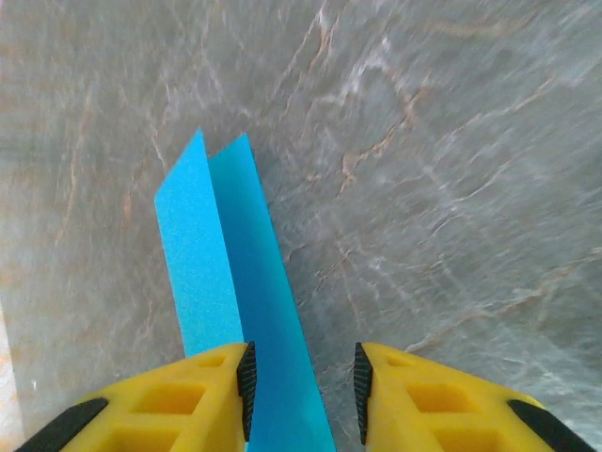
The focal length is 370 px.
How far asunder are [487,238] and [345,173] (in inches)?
2.17

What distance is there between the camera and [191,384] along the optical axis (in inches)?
2.82

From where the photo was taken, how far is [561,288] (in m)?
0.098

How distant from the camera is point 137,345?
27.6 cm

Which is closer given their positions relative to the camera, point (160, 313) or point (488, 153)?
point (488, 153)

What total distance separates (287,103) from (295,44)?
0.92 inches

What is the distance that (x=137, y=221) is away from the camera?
0.844 feet

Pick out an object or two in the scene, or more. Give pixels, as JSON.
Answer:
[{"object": "paper", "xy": [216, 264]}]

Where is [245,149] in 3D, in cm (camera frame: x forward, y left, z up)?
(17.3, 2.8, 3.5)

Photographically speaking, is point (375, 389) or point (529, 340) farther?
point (529, 340)

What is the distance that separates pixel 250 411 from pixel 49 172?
1.307 feet

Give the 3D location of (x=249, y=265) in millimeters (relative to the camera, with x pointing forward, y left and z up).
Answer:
(173, 26, -20)

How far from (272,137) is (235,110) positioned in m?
0.030

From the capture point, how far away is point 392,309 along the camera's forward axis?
0.132m

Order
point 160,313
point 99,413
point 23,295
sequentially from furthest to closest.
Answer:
point 23,295 → point 160,313 → point 99,413

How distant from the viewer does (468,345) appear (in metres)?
0.116

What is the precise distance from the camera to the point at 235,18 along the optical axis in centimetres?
17.3

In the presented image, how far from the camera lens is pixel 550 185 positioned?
9.8 centimetres
